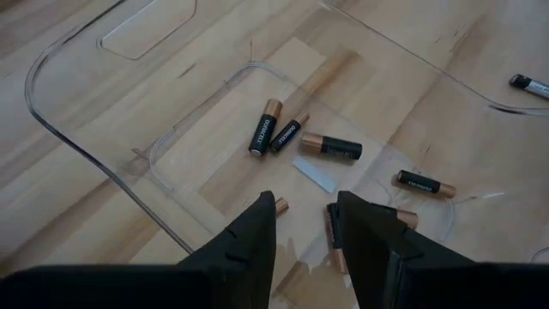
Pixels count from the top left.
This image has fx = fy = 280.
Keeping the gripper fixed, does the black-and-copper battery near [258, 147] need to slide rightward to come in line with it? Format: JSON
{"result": true}
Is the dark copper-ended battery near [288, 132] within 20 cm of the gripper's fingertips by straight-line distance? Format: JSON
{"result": true}
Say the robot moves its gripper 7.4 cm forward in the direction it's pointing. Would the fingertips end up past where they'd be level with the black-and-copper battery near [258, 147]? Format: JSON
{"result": false}
